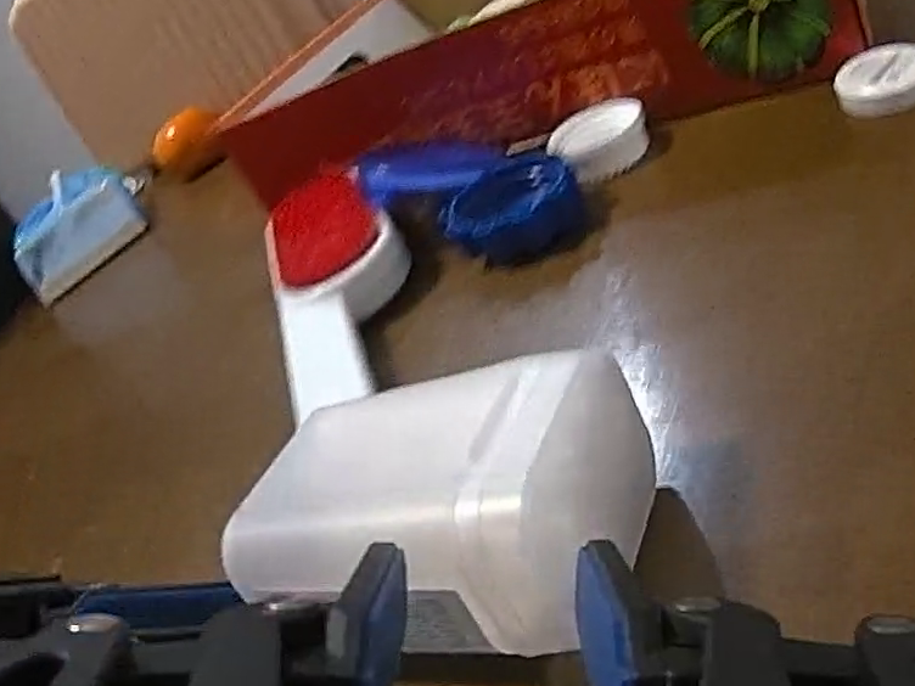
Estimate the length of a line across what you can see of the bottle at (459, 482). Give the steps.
True size ≈ 7.5 cm
Endpoints: (287, 446), (649, 522)
Size in pixels = √((649 - 287)² + (522 - 446)²) = 370 px
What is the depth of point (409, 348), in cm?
32.4
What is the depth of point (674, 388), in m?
0.24
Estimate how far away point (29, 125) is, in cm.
357.6
